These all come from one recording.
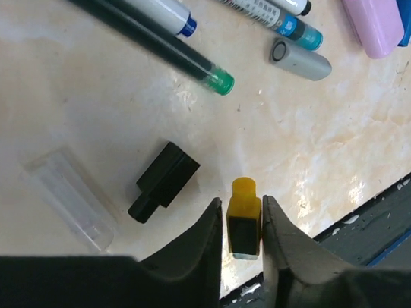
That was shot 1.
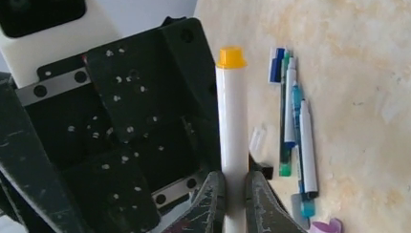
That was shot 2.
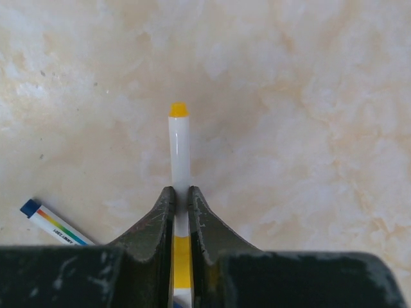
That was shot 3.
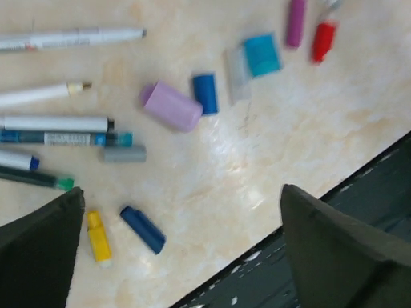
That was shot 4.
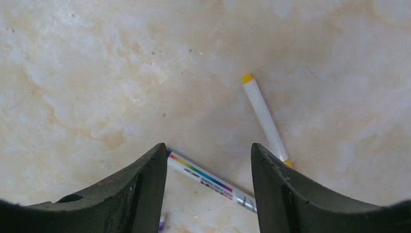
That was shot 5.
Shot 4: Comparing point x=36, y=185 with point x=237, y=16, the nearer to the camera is point x=36, y=185.
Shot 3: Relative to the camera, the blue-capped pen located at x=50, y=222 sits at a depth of 16.1 centimetres.
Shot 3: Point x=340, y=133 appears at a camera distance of 21.6 centimetres.
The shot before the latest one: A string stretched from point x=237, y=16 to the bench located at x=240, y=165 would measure 11.9 centimetres.
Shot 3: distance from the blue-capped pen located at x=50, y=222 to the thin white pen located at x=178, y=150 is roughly 9.7 centimetres
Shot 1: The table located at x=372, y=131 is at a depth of 20.8 centimetres.
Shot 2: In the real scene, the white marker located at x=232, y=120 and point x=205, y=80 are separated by 8.4 centimetres, point to point.
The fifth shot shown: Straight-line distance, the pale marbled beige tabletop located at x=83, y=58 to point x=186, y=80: 8.1 centimetres.
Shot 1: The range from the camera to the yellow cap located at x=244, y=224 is 12.4 centimetres.
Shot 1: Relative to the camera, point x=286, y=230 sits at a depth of 9.9 centimetres.
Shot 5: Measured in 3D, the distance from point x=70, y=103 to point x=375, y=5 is 24.5 centimetres.
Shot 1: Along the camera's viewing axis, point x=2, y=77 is 10.6 centimetres out.
